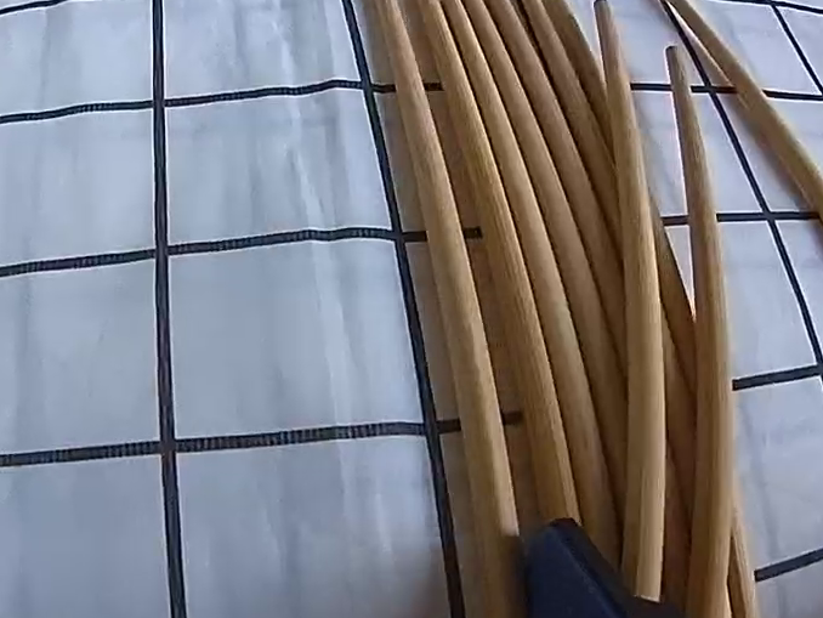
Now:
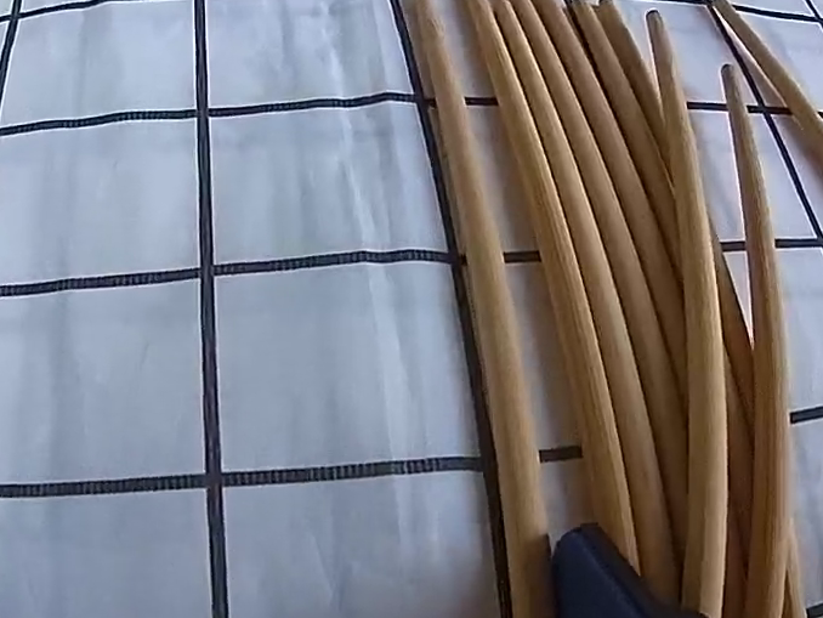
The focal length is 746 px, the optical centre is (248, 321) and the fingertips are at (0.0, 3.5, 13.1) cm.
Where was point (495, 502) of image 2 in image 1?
[438, 465]
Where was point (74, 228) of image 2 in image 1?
[38, 215]
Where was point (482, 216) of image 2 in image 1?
[439, 193]
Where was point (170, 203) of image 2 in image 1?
[128, 189]
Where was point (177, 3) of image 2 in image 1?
out of view
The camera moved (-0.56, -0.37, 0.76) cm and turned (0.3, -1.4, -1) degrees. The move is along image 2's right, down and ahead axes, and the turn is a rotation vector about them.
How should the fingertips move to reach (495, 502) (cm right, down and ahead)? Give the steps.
Same point in image 1: (438, 465)
Lens distortion: too large to triangulate
Estimated depth ≈ 11.7 cm
Right of the camera ≈ 4.1 cm
Down from the camera ≈ 3.0 cm
Offset = (right, down, depth) − fingertips = (4.1, 3.0, 11.7) − (0.0, 3.5, 13.1) = (4.1, -0.5, -1.4) cm
Is that point where the fingertips would close? maybe
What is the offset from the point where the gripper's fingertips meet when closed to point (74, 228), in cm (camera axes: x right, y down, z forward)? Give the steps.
Same point in image 1: (38, 215)
Lens distortion: too large to triangulate
Estimated depth ≈ 14.3 cm
Right of the camera = (x − centre x) × depth ÷ focal length = (74 − 248) × 14.3 ÷ 746 = -3.3 cm
Down from the camera = (y − centre y) × depth ÷ focal length = (228 − 321) × 14.3 ÷ 746 = -1.8 cm
Offset = (right, down, depth) − fingertips = (-3.3, -1.8, 14.3) − (0.0, 3.5, 13.1) = (-3.3, -5.3, 1.2) cm
Is that point where the fingertips would close? no
